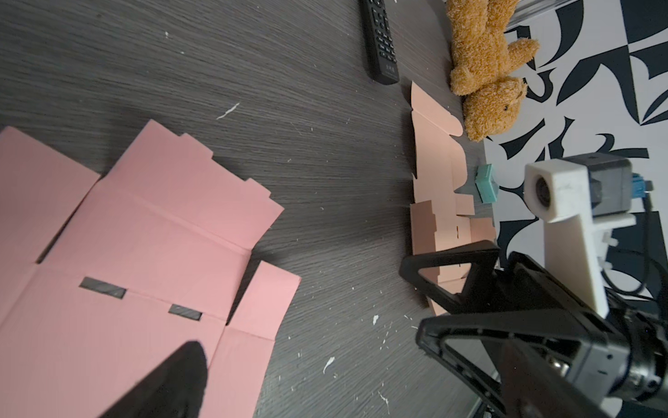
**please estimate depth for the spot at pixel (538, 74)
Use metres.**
It's roughly 0.695 metres from the lens.

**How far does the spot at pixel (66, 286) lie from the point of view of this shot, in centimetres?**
Somewhere near 15.6 centimetres.

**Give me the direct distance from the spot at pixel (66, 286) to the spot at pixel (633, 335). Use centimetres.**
Around 31.9 centimetres.

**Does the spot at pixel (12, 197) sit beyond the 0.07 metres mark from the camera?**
yes

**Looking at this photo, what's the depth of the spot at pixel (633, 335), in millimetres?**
About 186 millimetres.

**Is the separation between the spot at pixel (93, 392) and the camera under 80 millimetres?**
no

